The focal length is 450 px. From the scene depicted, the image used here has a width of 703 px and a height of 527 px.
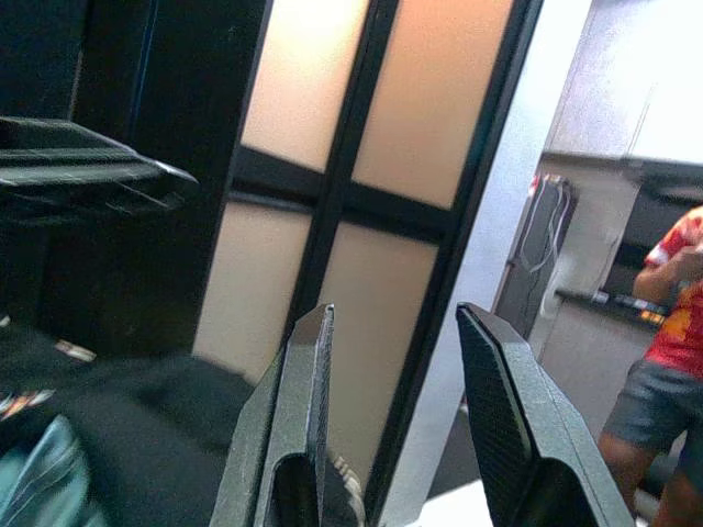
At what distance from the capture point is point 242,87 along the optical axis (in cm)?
41.1

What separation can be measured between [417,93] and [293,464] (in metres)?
0.97

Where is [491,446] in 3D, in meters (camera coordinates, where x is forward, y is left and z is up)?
(0.081, -0.025, -0.035)

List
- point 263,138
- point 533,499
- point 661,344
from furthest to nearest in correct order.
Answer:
point 661,344, point 263,138, point 533,499

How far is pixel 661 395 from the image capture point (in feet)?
3.84

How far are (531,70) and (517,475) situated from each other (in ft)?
3.77

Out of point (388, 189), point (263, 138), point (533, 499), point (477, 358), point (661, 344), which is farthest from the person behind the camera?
point (661, 344)

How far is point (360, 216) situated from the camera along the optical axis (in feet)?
3.17

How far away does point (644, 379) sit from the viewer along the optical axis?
1.22m

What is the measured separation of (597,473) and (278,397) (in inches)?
1.97

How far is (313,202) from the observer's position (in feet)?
2.99

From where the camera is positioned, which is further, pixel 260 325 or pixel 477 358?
pixel 260 325

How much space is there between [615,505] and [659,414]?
140.4cm

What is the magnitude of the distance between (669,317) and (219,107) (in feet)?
4.58

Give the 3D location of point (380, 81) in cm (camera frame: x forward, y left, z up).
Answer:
(90.6, -5.6, 35.5)

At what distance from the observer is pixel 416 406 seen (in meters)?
1.12

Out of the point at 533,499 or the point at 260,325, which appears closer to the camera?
the point at 533,499

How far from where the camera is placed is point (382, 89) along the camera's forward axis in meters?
0.91

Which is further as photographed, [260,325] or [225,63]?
[260,325]

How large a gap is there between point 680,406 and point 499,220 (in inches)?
26.87

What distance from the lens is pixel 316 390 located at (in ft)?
0.26

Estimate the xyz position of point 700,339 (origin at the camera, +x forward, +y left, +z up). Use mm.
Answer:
(1162, -914, -223)

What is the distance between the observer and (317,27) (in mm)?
800
